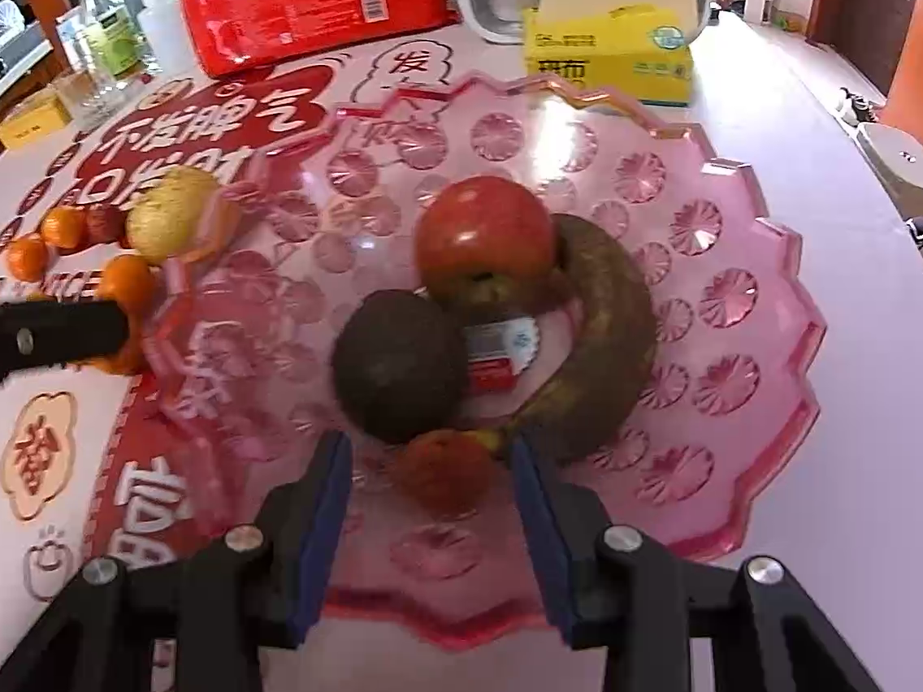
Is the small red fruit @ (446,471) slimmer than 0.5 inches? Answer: No.
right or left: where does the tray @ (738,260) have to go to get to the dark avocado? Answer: Left.
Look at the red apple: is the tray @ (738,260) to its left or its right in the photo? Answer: Right.
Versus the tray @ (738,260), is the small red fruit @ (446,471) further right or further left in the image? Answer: Left.
